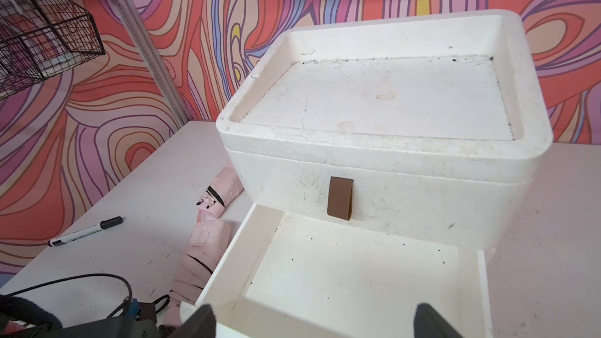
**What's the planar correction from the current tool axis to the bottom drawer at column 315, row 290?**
Shift 0.3 cm to the left and 15.9 cm down.

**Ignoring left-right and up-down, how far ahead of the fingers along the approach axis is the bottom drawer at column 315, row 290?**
That'd be 14.5 cm.

